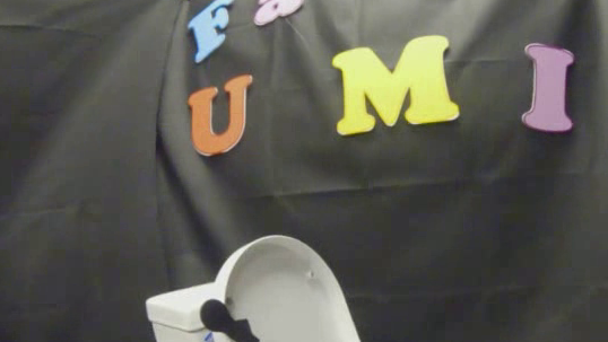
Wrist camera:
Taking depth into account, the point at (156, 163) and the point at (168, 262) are forty-eight centimetres apart.
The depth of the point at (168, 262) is one hundred forty-four centimetres.
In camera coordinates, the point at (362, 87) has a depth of one hundred seventeen centimetres.
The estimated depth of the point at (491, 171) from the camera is ninety-seven centimetres.
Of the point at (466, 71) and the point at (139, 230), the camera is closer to the point at (466, 71).
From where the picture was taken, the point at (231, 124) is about one hundred forty-two centimetres away.
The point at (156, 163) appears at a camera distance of one hundred fifty-three centimetres.
